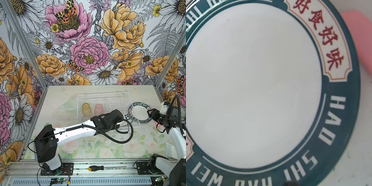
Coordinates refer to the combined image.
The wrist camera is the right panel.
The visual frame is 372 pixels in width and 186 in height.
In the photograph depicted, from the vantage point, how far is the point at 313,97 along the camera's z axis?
0.219 meters

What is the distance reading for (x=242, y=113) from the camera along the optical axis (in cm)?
24.2

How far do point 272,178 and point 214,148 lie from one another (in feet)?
0.211

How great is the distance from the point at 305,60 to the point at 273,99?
4.4 centimetres

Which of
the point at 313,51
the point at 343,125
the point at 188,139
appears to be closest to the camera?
the point at 343,125

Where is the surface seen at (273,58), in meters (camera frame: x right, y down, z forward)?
(-0.007, -0.031, 0.238)

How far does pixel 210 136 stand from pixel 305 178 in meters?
0.098

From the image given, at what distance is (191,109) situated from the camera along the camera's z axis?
0.252 m

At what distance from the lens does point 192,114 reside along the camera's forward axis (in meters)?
0.251

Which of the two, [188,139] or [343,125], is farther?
[188,139]

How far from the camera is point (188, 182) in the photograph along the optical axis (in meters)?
0.222

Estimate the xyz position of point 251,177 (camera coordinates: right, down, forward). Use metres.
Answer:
(-0.027, 0.066, 0.219)

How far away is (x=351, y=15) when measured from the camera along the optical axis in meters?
0.235

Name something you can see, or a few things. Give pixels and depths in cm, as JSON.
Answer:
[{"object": "green-rimmed plate", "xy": [251, 89], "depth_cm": 24.2}]

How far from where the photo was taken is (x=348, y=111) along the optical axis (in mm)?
195

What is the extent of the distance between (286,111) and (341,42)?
7.1cm

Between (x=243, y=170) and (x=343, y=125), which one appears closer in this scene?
(x=343, y=125)

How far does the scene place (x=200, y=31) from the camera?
10.03 inches
